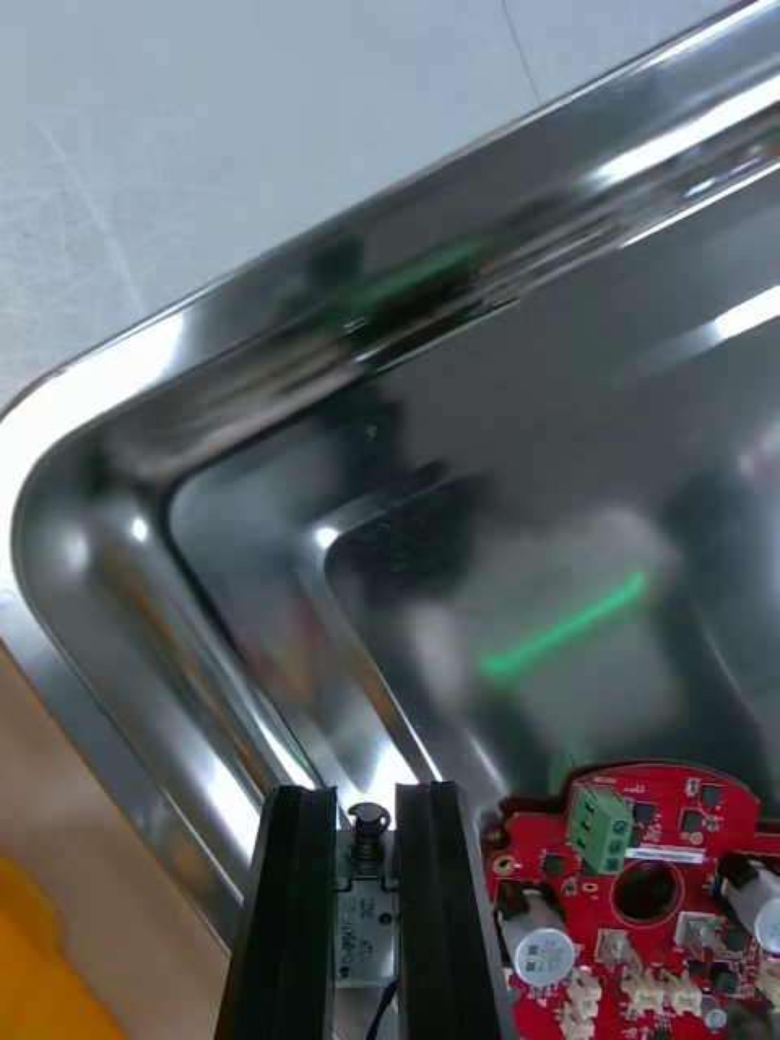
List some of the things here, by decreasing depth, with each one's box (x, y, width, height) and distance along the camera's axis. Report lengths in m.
red circuit board: [483, 762, 297, 278], 0.171 m
shiny metal tray: [0, 2, 780, 940], 0.150 m

